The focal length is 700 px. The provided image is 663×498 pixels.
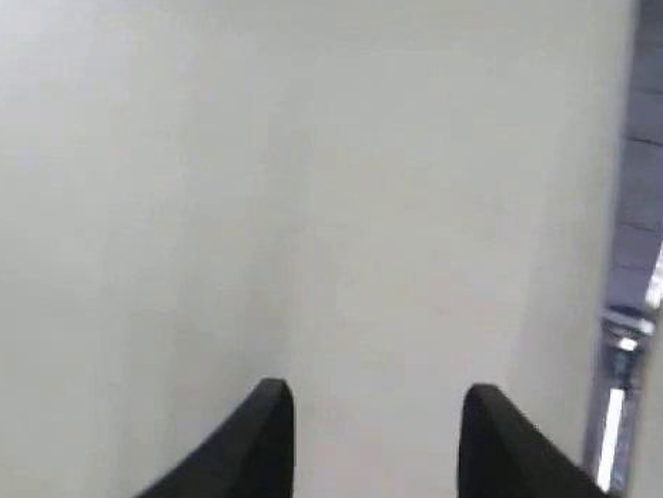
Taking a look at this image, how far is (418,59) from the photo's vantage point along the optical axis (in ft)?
0.653

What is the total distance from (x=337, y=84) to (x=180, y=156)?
83 mm

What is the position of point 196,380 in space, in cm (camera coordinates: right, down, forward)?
(-5.3, 5.1, 27.6)

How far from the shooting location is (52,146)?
33.9 cm

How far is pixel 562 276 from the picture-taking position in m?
0.174

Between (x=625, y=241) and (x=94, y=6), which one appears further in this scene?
(x=94, y=6)

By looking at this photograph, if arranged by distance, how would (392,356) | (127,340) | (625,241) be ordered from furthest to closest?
(127,340) > (392,356) > (625,241)

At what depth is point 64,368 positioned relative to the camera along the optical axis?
13.38 inches

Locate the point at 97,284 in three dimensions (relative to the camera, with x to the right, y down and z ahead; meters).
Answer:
(-0.104, 0.016, 0.318)

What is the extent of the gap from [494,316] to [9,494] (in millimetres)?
312

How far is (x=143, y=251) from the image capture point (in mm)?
296

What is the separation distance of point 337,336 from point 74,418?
17.1 cm

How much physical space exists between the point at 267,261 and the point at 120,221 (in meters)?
0.091

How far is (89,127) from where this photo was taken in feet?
1.042

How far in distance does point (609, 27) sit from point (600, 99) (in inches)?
0.64

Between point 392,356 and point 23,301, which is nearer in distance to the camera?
point 392,356

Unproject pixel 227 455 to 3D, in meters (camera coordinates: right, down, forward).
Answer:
(-0.013, 0.026, 0.089)

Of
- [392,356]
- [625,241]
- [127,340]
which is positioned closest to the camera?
[625,241]

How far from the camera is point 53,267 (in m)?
0.343

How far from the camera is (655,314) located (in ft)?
0.523

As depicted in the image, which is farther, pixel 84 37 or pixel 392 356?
pixel 84 37

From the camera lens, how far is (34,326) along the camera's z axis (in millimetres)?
358

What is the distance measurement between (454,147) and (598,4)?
0.050m
